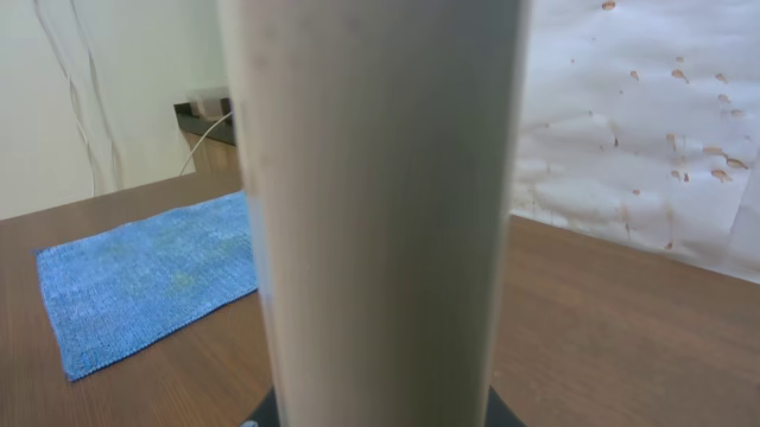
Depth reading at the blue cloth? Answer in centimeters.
38.7 centimetres.

